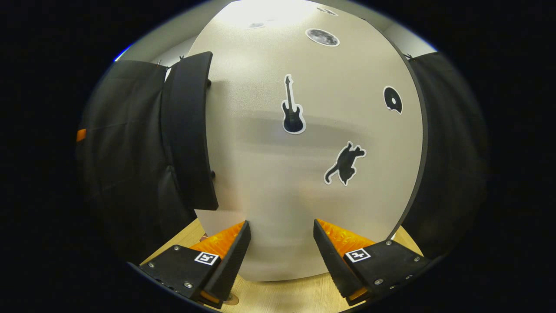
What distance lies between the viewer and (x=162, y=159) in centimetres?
79.3

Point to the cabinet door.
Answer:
(299, 165)

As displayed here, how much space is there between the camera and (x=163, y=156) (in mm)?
812
